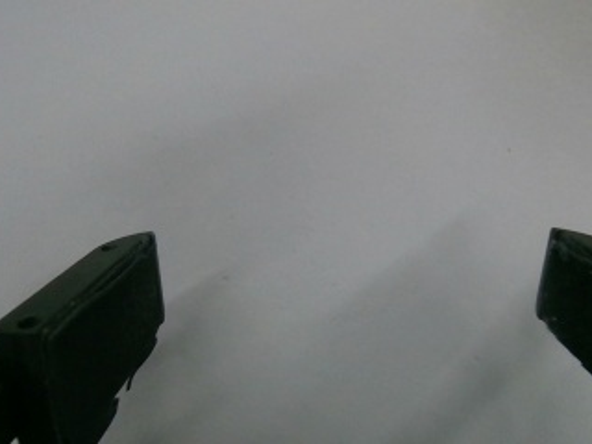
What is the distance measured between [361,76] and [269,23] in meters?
0.05

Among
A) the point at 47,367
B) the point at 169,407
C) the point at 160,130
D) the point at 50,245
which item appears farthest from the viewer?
the point at 160,130

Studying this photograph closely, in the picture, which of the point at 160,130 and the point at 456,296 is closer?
the point at 456,296

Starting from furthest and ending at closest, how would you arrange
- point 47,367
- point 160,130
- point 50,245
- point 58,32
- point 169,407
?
point 58,32, point 160,130, point 50,245, point 169,407, point 47,367

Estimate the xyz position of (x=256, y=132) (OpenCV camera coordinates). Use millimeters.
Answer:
(-14, -32, 143)

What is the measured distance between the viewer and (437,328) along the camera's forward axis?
0.365ft

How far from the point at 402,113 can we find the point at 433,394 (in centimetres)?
9.7

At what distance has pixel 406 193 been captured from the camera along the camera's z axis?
13.2 cm

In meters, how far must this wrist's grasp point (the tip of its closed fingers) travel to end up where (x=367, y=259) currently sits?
0.01

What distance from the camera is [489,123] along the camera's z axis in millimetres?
147

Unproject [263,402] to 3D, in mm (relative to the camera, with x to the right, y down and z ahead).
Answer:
(-8, 46, 102)

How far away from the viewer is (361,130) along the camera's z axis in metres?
0.14

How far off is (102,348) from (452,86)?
14.9cm

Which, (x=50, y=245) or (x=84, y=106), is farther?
(x=84, y=106)

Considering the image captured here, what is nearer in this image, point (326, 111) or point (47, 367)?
point (47, 367)

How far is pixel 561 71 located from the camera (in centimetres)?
16.1

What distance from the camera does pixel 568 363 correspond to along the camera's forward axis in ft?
0.35

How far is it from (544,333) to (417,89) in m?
0.10

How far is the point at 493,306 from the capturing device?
4.51 inches

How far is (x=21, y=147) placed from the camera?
0.14 m

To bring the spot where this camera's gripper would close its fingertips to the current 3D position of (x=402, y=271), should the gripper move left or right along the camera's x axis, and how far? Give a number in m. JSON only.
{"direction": "right", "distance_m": 0.019}

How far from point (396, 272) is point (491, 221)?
37 mm

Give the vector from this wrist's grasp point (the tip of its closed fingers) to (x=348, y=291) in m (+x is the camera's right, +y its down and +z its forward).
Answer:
(0.002, 0.013, 0.003)

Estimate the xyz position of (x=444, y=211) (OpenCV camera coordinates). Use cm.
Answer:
(4.8, -0.3, 12.9)

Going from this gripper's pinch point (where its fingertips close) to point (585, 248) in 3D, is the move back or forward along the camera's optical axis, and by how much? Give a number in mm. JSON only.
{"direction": "back", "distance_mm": 38}

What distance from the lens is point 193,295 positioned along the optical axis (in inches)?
4.54
